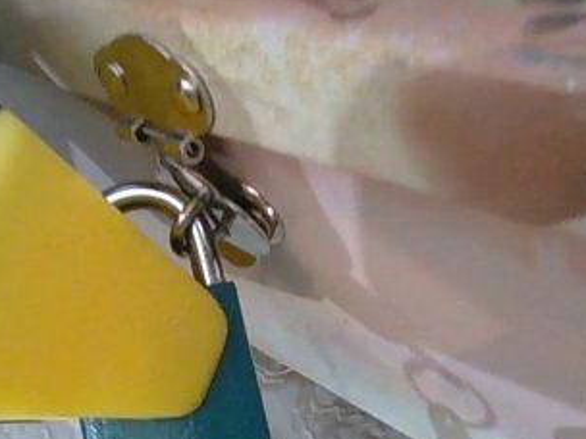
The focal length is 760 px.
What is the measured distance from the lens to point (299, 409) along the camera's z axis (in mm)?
209

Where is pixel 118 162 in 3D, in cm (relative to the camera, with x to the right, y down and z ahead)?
(-3.4, -1.1, 14.6)

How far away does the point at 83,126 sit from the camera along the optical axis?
143 mm

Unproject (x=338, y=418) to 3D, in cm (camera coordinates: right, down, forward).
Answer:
(1.2, 5.4, 20.2)

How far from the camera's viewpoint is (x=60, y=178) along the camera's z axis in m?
0.084

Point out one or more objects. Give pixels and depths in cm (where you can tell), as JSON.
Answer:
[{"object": "padlock", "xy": [211, 434], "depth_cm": 10.3}, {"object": "pink box", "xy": [534, 141]}, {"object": "round brass fitting", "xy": [153, 79]}]

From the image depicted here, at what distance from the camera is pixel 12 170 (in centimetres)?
8.0

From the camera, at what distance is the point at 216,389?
104mm

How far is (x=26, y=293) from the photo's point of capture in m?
0.080

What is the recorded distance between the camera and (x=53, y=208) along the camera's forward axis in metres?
0.083

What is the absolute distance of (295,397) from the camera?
0.211 meters

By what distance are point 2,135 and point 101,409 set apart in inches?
1.33
